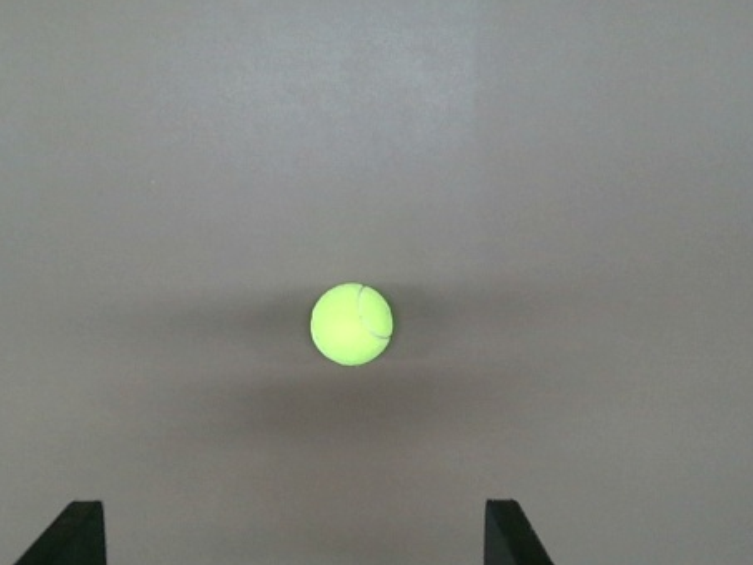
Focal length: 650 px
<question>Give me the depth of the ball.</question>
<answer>486 millimetres</answer>
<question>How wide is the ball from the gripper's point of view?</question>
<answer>64 millimetres</answer>
